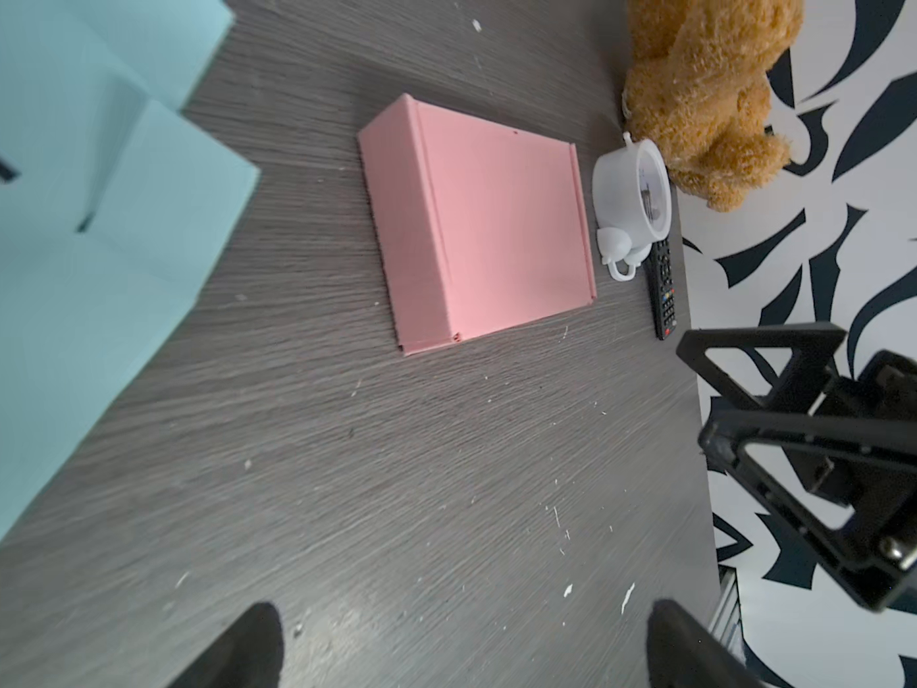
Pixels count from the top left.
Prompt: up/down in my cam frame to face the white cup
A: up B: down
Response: A

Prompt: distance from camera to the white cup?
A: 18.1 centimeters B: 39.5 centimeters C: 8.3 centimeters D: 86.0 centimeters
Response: B

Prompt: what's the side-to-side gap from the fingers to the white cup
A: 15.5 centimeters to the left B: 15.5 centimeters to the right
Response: B

